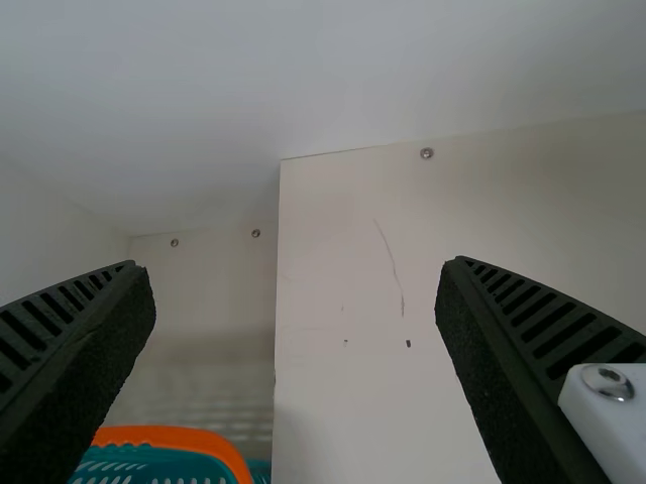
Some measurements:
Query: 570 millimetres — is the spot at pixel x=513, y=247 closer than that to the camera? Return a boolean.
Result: True
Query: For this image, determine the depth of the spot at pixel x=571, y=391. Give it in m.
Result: 0.063 metres
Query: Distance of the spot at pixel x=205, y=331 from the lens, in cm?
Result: 56.6 centimetres
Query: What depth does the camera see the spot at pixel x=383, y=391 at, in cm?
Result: 35.1 centimetres
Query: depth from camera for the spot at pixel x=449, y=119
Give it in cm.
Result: 41.7 centimetres
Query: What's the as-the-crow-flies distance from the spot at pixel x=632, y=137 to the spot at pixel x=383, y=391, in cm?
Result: 36.2 centimetres
